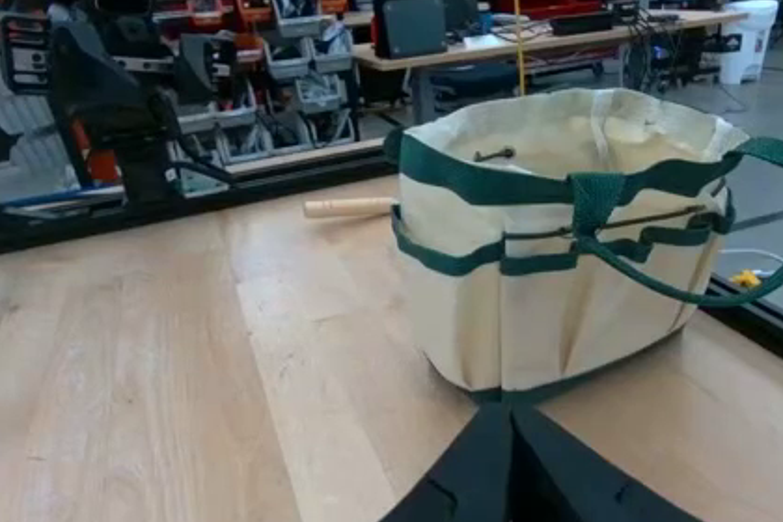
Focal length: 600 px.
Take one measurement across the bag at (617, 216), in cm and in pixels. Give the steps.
Actual span ≈ 16.2 cm
Endpoints: (573, 90), (660, 338)
Span in pixels = √((660 − 573)² + (338 − 90)²) = 263 px
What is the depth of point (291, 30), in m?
2.073
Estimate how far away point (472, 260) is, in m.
0.285
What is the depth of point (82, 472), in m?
0.332
